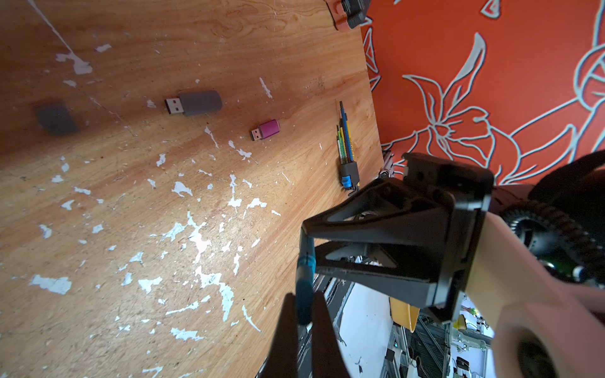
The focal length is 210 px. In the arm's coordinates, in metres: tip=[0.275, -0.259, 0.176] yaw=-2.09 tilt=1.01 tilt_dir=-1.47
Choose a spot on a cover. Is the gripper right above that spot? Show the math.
Cover: pixel (304, 302)
Going straight down, the gripper lands at: (168, 249)
Offset right in the picture ~ -0.006 m, after correcting for the viewing angle (in raw pixels, the point is right of the landing spot)
Offset up in the picture ~ 0.003 m
Picture right, in the arm's axes = (cos(yaw), sin(yaw)) = (cos(-2.09), sin(-2.09)) = (-0.496, -0.868)
Picture up, in the arm's axes = (-sin(yaw), cos(yaw)) = (0.868, -0.496)
Move = offset right * picture right + offset up * picture up = -0.006 * (-0.496, -0.868) + 0.003 * (0.868, -0.496) = (0.006, 0.004) m
Target = tip + move = (0.275, -0.259) + (0.006, 0.004) = (0.281, -0.255) m
Distance to move = sqrt(0.006**2 + 0.004**2) = 0.007 m
Lined up (within 0.02 m)? 0.007 < 0.02, so yes
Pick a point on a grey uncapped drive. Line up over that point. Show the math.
Grey uncapped drive: pixel (195, 103)
Going straight down, the gripper lands at: (168, 249)
Offset right in the picture ~ 0.014 m
Offset up in the picture ~ 0.127 m
Picture right, in the arm's axes = (cos(yaw), sin(yaw)) = (cos(-2.09), sin(-2.09)) = (-0.496, -0.868)
Picture up, in the arm's axes = (-sin(yaw), cos(yaw)) = (0.868, -0.496)
Move = offset right * picture right + offset up * picture up = 0.014 * (-0.496, -0.868) + 0.127 * (0.868, -0.496) = (0.103, -0.075) m
Target = tip + move = (0.275, -0.259) + (0.103, -0.075) = (0.378, -0.334) m
Distance to move = sqrt(0.103**2 + (-0.075)**2) = 0.127 m
Lined up before the move (within 0.02 m)? 0.127 >= 0.02, so no
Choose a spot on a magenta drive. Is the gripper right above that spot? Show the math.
Magenta drive: pixel (265, 130)
Going straight down, the gripper lands at: (168, 249)
Offset right in the picture ~ 0.101 m
Offset up in the picture ~ 0.122 m
Picture right, in the arm's axes = (cos(yaw), sin(yaw)) = (cos(-2.09), sin(-2.09)) = (-0.496, -0.868)
Picture up, in the arm's axes = (-sin(yaw), cos(yaw)) = (0.868, -0.496)
Move = offset right * picture right + offset up * picture up = 0.101 * (-0.496, -0.868) + 0.122 * (0.868, -0.496) = (0.056, -0.148) m
Target = tip + move = (0.275, -0.259) + (0.056, -0.148) = (0.331, -0.407) m
Distance to move = sqrt(0.056**2 + (-0.148)**2) = 0.158 m
Lined up (within 0.02 m)? 0.158 >= 0.02, so no
